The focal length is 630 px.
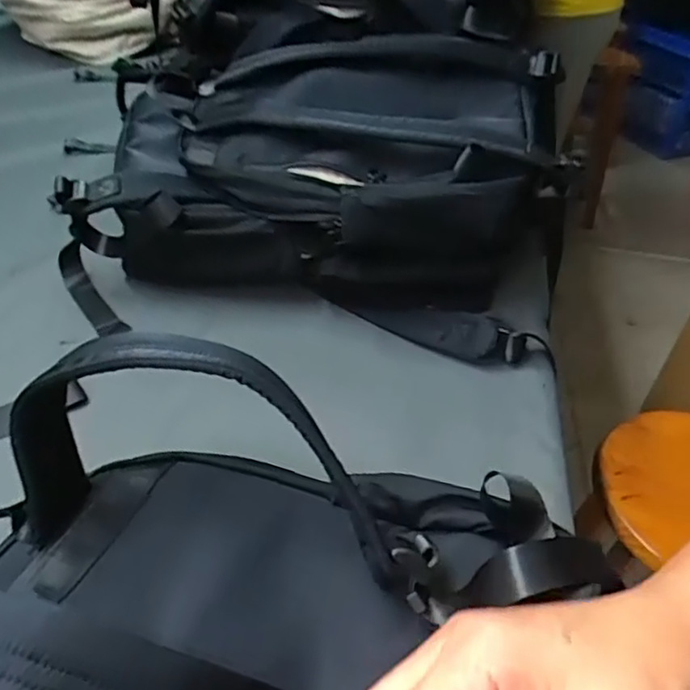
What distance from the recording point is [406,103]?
2.412ft

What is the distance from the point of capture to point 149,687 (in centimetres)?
24.4

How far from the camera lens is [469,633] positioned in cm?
18.8

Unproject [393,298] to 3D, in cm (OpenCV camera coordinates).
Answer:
(5.1, -4.9, 66.4)

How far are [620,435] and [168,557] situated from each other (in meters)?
0.649

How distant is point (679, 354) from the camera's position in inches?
60.66

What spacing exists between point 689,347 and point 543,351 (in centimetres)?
108.2

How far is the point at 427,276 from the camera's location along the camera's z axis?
0.643 m

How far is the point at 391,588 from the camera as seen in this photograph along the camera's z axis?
1.169 feet

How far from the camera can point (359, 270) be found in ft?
2.100

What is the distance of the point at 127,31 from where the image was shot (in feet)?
4.638

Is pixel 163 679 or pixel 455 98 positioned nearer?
pixel 163 679

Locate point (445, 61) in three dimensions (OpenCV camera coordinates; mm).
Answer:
(118, -332, 737)

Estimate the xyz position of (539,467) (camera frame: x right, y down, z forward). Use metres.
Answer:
(0.169, 0.106, 0.548)

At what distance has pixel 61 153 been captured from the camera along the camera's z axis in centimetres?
98.8

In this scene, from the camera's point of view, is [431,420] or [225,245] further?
[225,245]

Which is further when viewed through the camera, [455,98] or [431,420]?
[455,98]

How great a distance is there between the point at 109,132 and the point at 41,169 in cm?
12.9

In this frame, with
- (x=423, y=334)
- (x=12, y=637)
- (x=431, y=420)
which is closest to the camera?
(x=12, y=637)

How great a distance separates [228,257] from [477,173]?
0.869 ft

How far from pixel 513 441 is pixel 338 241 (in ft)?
0.821

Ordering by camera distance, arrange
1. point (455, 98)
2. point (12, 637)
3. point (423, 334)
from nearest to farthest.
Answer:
point (12, 637), point (423, 334), point (455, 98)

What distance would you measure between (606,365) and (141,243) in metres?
1.702
